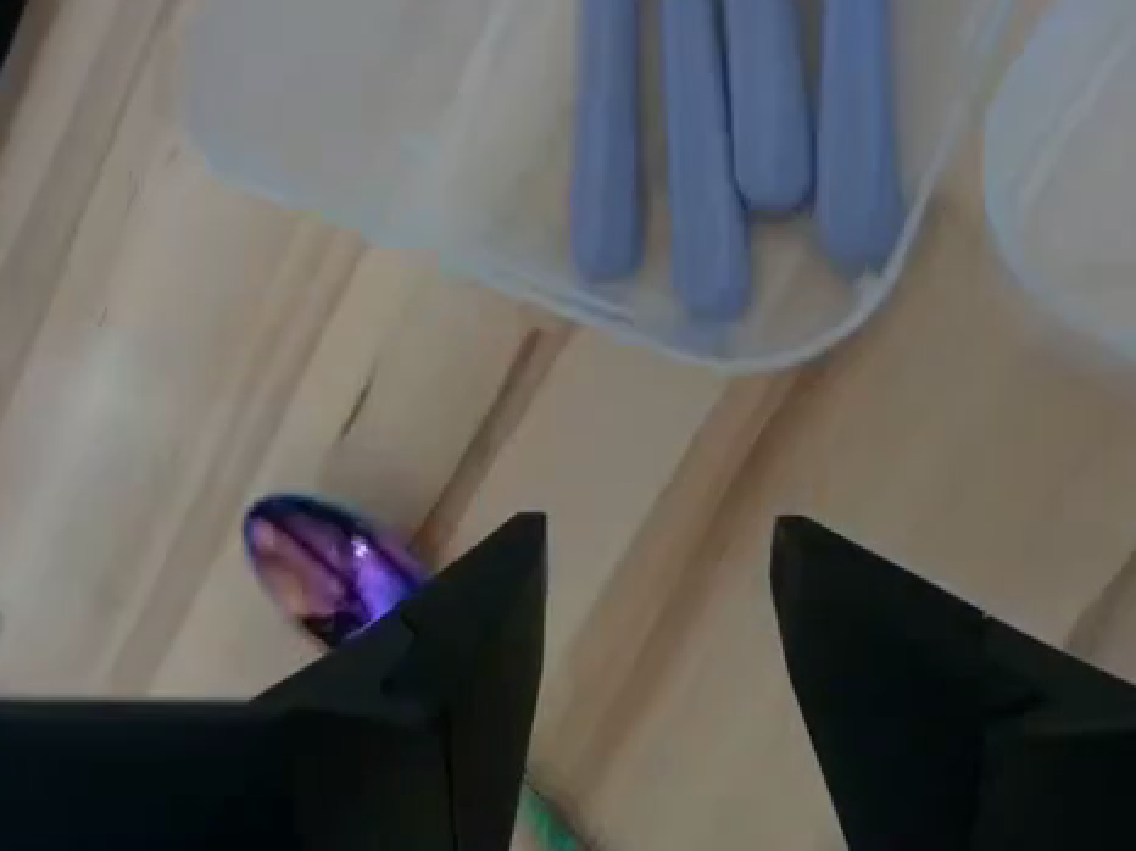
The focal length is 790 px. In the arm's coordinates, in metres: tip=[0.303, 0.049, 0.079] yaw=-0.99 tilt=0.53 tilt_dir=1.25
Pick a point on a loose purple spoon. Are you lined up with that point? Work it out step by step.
Loose purple spoon: at (325, 562)
Where the gripper would land: (765, 520)
Gap right in the image: about -0.117 m
Gap up in the image: about -0.013 m
Image right, in the arm's axes = (cos(yaw), sin(yaw)) = (cos(-0.99), sin(-0.99)) = (0.549, -0.836)
Image up, in the arm's axes = (-sin(yaw), cos(yaw)) = (0.836, 0.549)
Move = gap right * image right + gap up * image up = -0.117 * (0.549, -0.836) + (-0.013) * (0.836, 0.549) = (-0.075, 0.091) m
Goal = tip + move = (0.303, 0.049) + (-0.075, 0.091) = (0.228, 0.140) m
Length of the move = sqrt((-0.075)^2 + 0.091^2) = 0.118 m
Lined up (within 0.02 m)? 0.118 >= 0.02, so no
